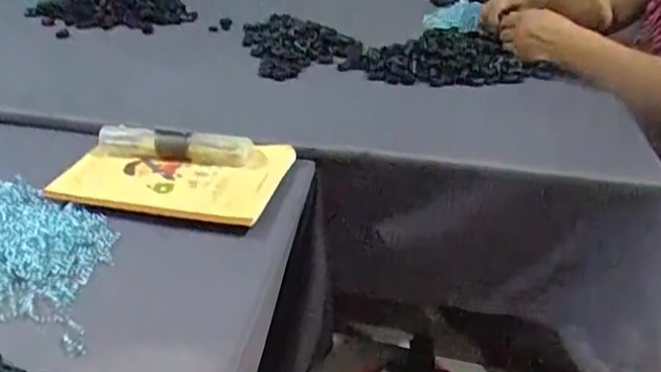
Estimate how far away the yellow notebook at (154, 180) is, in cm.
56.2
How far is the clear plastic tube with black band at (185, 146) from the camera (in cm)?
58.0
